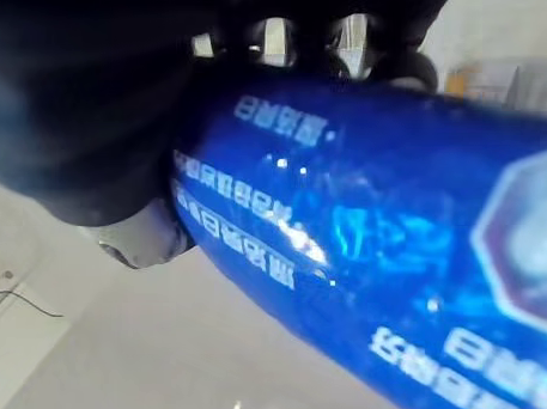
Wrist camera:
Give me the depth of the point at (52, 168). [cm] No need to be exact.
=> 6
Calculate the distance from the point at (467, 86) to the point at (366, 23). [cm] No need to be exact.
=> 26
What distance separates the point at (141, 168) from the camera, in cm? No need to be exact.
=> 7
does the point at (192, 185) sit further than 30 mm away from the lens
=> yes
